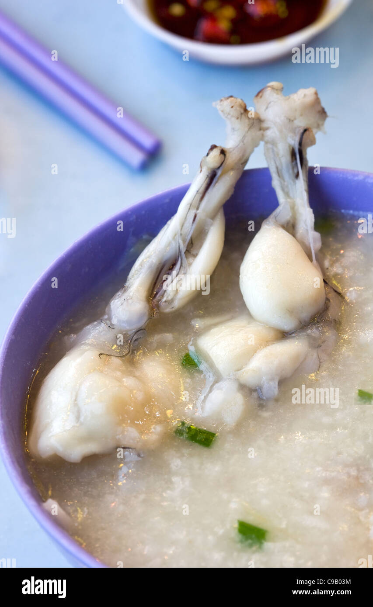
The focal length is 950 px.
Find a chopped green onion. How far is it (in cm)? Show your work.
Pixel: (195, 434)
Edge pixels: (176, 428), (212, 440)
Apparent size = sqrt((212 - 176)^2 + (440 - 428)^2) = 38 px
Actual size: about 1.2 cm
Distance = focal length * actual size / apparent size = 950 * 1.2 / 38 = 30.0 cm
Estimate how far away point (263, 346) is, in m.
0.308
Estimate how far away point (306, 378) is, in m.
0.308
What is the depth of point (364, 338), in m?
0.318
